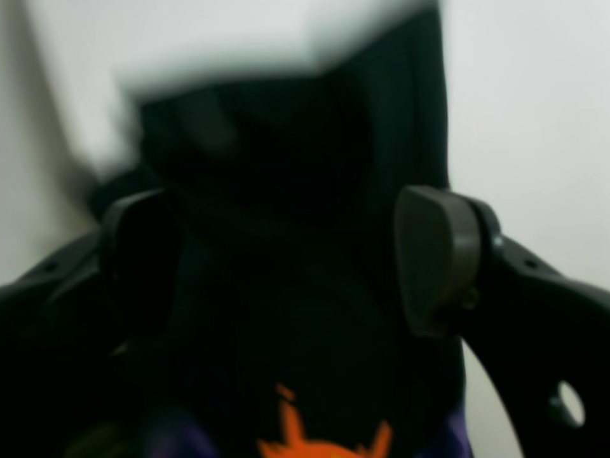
<question>Can you tell how far the point at (487,149) is from the camera? Measure in millimetres. Leave out the unit.</question>
<answer>163</answer>
<question>Judge whether the point at (0,78) lies more than 100 millimetres away from the camera. True or false?</question>
<answer>True.</answer>
<question>What distance is the point at (485,183) from the camera at? Measure in millimetres. Leave out the unit.</question>
<answer>165</answer>
<question>Depth reading at the point at (572,87)? Measure in millimetres. Leave out the unit.</question>
<answer>149</answer>
<question>please estimate depth for the point at (609,173)
Measure in millimetres. Leave out the unit.</question>
<answer>148</answer>
<question>From the camera, how far is the point at (512,140)? Measure in millimetres. Leave out the unit.</question>
<answer>159</answer>
